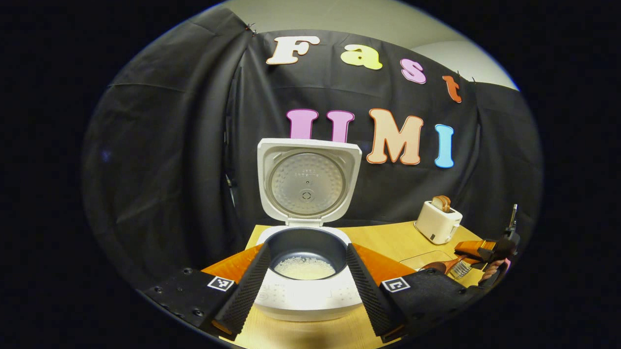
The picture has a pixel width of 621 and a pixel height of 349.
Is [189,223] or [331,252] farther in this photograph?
[189,223]

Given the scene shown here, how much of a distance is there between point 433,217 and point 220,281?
0.744 metres

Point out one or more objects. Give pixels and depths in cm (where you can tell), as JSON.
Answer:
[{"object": "white rice cooker", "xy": [306, 298]}, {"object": "little rice", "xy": [304, 267], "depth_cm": 34.9}]

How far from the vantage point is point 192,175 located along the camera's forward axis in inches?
17.80

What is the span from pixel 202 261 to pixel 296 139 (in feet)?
2.223

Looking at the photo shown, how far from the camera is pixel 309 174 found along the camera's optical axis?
13.93 inches

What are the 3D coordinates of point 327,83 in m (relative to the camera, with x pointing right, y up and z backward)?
(0.079, 0.487, -0.621)

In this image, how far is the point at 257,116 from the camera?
2.110 ft

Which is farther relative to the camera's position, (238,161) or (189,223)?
(238,161)

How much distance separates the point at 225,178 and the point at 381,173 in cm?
74.8

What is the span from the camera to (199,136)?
0.468 metres

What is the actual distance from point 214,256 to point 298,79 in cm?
103.2

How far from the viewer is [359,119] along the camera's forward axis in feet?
2.144

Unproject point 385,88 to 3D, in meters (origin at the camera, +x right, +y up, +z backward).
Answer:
(0.372, 0.485, -0.604)

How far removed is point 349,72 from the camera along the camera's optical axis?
0.597 m

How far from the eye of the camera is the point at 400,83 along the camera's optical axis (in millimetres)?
588

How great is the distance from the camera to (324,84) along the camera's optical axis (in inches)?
24.52

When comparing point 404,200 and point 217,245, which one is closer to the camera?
point 217,245
